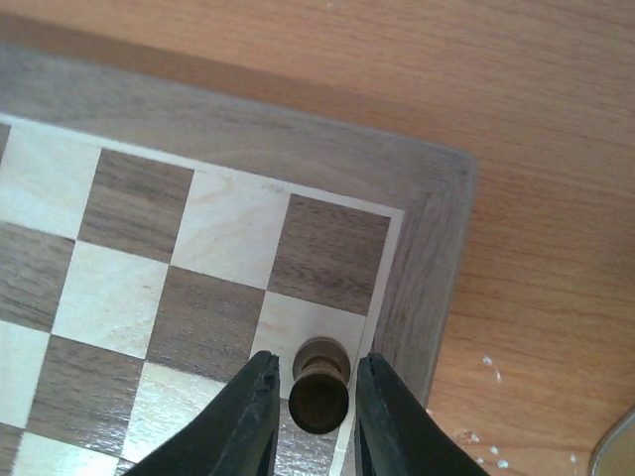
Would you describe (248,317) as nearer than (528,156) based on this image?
Yes

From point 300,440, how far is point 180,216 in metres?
0.08

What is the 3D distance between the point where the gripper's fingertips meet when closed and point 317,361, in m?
0.009

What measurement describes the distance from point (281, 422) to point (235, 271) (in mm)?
47

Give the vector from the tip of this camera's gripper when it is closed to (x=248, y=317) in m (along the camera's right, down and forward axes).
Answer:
(-0.022, -0.008, 0.020)

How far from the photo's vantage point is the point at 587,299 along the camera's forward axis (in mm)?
136

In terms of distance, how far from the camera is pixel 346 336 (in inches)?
4.51

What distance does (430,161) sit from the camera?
0.12 meters

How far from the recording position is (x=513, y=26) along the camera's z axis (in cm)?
14.1

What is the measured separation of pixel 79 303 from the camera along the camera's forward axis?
0.12 m

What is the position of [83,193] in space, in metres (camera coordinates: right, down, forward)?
(-0.073, -0.013, 0.120)

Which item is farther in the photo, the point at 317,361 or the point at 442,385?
the point at 442,385

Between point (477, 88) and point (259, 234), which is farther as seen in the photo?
point (477, 88)

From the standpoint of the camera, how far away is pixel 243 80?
14.5cm

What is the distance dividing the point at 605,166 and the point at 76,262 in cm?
18.2

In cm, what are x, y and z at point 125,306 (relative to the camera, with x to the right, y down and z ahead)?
(-5.8, 2.2, 11.8)

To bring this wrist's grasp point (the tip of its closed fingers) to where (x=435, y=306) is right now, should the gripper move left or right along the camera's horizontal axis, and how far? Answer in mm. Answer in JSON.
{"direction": "right", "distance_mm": 33}

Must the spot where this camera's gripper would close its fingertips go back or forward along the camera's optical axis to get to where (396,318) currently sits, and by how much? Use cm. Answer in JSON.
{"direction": "forward", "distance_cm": 1.9}

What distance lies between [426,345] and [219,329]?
61 mm

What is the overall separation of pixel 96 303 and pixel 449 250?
0.11m

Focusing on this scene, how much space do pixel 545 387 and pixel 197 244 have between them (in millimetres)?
129

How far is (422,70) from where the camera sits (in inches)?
5.59

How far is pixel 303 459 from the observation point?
0.11 metres

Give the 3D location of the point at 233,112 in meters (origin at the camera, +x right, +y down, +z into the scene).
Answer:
(-0.026, -0.038, 0.119)

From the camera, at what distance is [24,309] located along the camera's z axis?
0.390 feet
